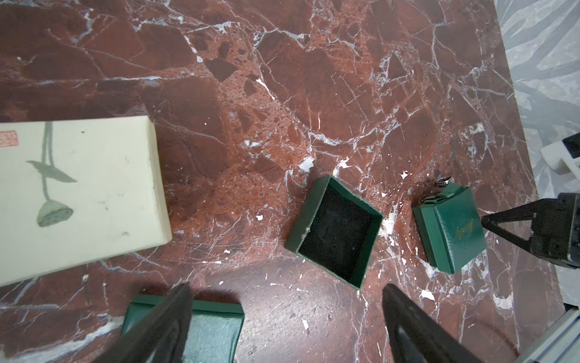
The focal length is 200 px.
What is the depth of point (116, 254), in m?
0.13
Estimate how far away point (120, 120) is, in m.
0.14
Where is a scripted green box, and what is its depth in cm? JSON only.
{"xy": [335, 230], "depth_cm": 21.9}
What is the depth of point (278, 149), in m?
0.22
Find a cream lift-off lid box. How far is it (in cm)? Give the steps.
Location: (83, 208)
Edges: (78, 120), (85, 262)
Size in pixels = √((85 − 78)² + (262 − 120)²) = 142 px
True size ≈ 8.5 cm
Depth = focal length × true size / size in pixels = 200 × 8.5 / 142 = 12.0 cm
